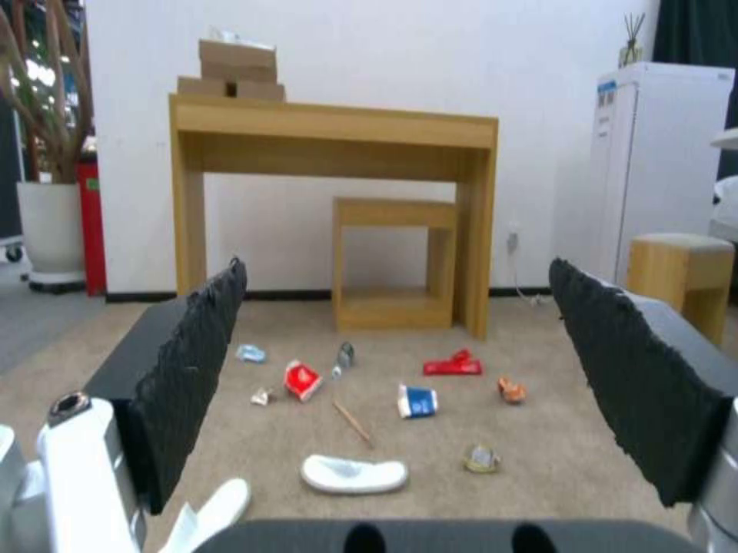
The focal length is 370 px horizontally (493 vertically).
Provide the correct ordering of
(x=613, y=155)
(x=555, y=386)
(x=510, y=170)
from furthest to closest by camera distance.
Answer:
(x=510, y=170) → (x=613, y=155) → (x=555, y=386)

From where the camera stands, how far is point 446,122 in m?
1.595

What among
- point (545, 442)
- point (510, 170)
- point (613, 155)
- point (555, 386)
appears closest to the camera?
point (545, 442)

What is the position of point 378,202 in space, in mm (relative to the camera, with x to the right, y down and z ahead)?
(37, -259, 1737)

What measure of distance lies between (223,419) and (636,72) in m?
2.123

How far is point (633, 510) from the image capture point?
2.776 ft

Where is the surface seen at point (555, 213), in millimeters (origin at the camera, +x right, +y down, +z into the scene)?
(1205, -307, 2400)

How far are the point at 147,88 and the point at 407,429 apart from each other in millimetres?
1855

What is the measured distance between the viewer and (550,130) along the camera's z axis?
2.319m

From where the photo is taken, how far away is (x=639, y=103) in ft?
5.802

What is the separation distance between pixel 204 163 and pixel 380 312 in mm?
996

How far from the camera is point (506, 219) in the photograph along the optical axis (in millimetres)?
2349

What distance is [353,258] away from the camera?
220.6cm

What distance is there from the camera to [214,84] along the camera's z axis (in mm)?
1435

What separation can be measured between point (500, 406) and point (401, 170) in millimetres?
1040

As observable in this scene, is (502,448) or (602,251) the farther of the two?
(602,251)

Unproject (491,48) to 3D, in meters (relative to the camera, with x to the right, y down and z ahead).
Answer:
(0.720, -1.019, 2.188)

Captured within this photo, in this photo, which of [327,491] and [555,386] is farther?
[555,386]

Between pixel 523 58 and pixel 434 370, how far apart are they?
1657 millimetres

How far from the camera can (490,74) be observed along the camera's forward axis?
220.8 centimetres

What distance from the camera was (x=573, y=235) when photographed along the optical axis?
8.009 ft

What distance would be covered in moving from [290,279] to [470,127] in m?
1.171
